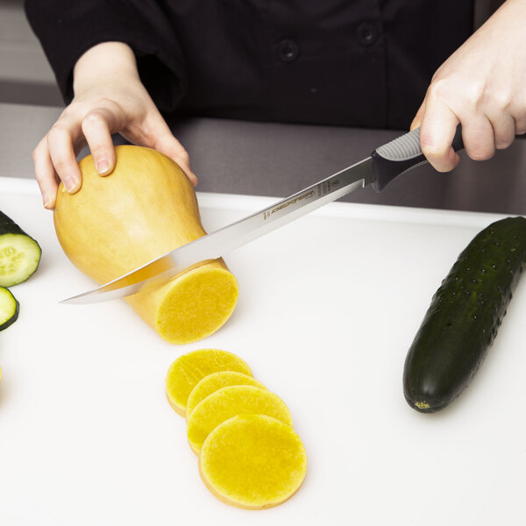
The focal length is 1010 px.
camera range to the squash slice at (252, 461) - 25.9 in.
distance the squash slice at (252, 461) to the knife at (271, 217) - 7.9 in.
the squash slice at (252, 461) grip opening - 2.7 in.
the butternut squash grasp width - 3.8 in.
